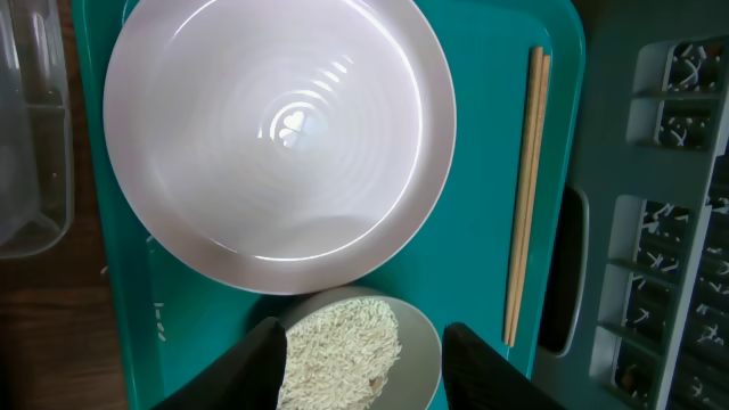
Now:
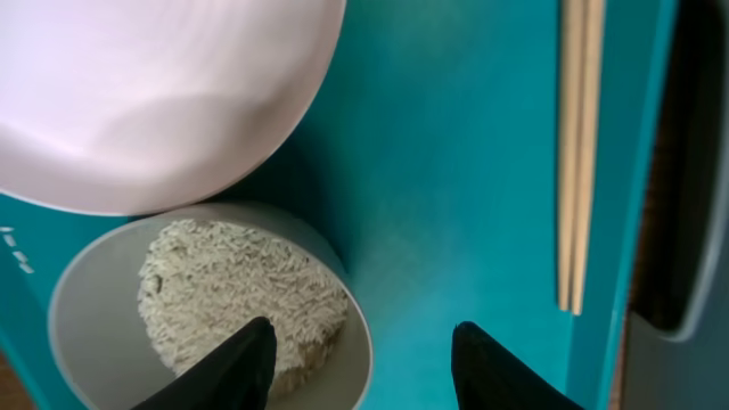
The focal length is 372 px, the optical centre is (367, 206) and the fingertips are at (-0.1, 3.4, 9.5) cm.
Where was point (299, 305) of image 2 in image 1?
[373, 352]
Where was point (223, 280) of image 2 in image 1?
[328, 337]
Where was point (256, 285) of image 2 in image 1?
[350, 339]
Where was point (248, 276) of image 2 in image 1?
[346, 333]
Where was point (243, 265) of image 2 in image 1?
[342, 326]
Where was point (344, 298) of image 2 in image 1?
[399, 345]
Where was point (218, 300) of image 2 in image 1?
[322, 351]
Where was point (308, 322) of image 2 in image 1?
[376, 363]
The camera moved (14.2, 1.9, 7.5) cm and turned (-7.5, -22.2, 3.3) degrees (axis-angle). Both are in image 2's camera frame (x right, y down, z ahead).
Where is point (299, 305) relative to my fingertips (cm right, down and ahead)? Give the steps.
Match in image 1: (373, 352)
Lens distortion: small
With the camera's turn undone = (373, 352) rotated by (7.5, 22.2, -3.3) degrees = (530, 303)
Disparity in x = 530 - 299 = 231 px
Pixels from centre = 530 - 367 = 163 px
Depth = (focal length * move right - pixels from centre * move ahead) / disparity = (372 * 14.2 - 163 * 7.5) / 231 = (5282.4 - 1222.5) / 231 = 4059.9 / 231 = 17.6 cm
Right of the camera = (x - centre x) * depth / focal length = (299 - 367) * 17.6 / 372 = -3.2 cm
Down from the camera = (y - centre y) * depth / focal length = (305 - 206) * 17.6 / 372 = 4.7 cm
Offset = (right, down, depth) - fingertips = (-3.2, 4.7, 17.6) - (-0.1, 3.4, 9.5) = (-3.1, 1.3, 8.1) cm
Is that point where the fingertips would close? no
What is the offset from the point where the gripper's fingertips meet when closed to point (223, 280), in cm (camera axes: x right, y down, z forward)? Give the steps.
Match in image 1: (328, 337)
Lens distortion: small
With the camera's turn undone = (328, 337) rotated by (7.5, 22.2, -3.3) degrees = (480, 286)
Disparity in x = 480 - 223 = 257 px
Pixels from centre = 480 - 367 = 113 px
Depth = (focal length * move right - pixels from centre * move ahead) / disparity = (372 * 14.2 - 113 * 7.5) / 257 = (5282.4 - 847.5) / 257 = 4434.9 / 257 = 17.3 cm
Right of the camera = (x - centre x) * depth / focal length = (223 - 367) * 17.3 / 372 = -6.7 cm
Down from the camera = (y - centre y) * depth / focal length = (280 - 206) * 17.3 / 372 = 3.4 cm
Offset = (right, down, depth) - fingertips = (-6.7, 3.4, 17.3) - (-0.1, 3.4, 9.5) = (-6.6, 0.0, 7.8) cm
Is that point where the fingertips would close? no
